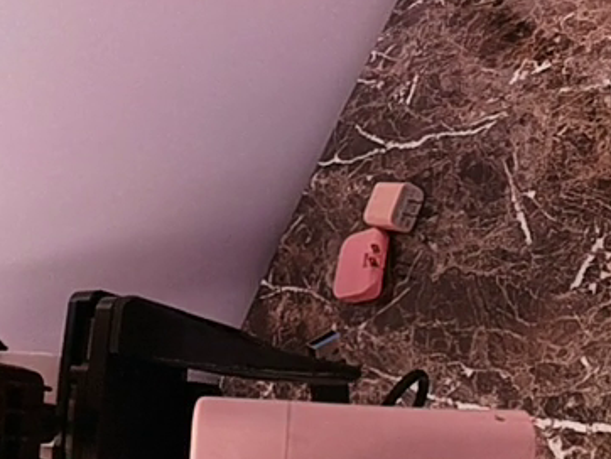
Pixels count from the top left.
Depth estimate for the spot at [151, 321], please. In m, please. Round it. approx. 0.18m
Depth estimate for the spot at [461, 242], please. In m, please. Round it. approx. 0.45m
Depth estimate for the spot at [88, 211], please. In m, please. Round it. approx. 0.65m
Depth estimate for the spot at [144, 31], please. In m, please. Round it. approx. 0.65m
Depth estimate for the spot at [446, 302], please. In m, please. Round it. approx. 0.44m
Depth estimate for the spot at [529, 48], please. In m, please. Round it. approx. 0.47m
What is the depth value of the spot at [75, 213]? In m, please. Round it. approx. 0.64m
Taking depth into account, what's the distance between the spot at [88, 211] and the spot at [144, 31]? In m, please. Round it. approx. 0.22m
